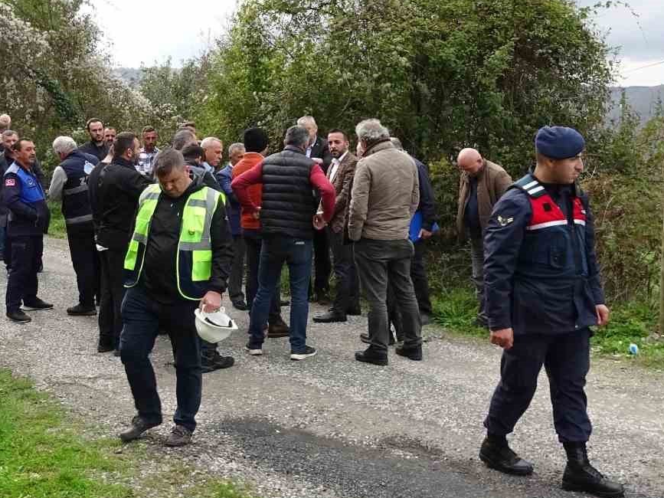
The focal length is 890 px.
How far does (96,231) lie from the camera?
7.65 m

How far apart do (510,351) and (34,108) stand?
63.5ft

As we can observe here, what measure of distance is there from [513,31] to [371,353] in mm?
6333

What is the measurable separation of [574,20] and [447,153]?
258 centimetres

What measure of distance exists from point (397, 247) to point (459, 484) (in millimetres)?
2968

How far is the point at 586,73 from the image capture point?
1261cm

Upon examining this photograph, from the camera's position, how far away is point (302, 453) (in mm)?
5508

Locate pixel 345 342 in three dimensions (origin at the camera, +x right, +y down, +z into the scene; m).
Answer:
(0.12, 0.90, 8.52)

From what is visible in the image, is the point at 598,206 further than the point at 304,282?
Yes

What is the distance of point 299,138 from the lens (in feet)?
25.7

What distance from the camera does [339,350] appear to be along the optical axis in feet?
26.9

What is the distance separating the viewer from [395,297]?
794 cm

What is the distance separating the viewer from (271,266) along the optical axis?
797 centimetres

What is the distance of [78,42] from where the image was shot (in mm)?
22817

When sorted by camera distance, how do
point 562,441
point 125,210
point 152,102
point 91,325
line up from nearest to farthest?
point 562,441 < point 125,210 < point 91,325 < point 152,102

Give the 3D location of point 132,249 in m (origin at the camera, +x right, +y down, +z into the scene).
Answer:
(-1.25, 0.00, 5.54)

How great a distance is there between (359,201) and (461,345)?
6.50 ft

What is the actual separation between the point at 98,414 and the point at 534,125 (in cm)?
813

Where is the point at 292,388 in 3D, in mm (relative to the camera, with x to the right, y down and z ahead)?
(-311, 1081, 6947)

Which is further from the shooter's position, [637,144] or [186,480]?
[637,144]

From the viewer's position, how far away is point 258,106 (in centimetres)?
1453

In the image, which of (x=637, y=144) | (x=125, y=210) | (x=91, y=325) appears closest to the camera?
(x=125, y=210)

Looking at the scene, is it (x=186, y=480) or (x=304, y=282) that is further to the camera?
(x=304, y=282)
